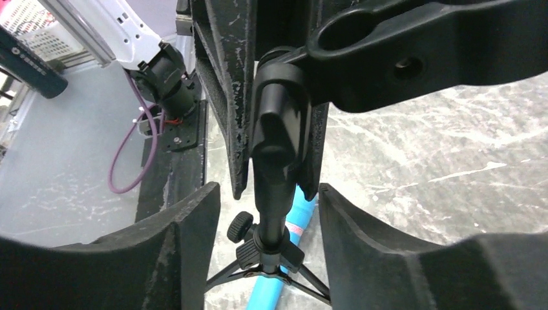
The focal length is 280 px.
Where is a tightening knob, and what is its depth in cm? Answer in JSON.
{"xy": [242, 222], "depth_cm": 18.5}
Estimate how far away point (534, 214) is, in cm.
33.4
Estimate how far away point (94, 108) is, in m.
0.658
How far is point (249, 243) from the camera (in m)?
0.174
